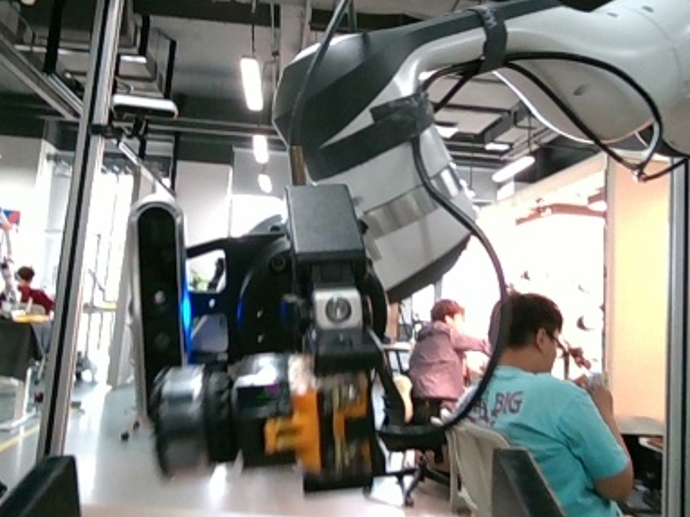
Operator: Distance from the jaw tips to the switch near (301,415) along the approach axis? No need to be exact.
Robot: Approximately 4 inches.
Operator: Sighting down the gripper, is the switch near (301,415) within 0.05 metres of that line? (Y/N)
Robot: Y
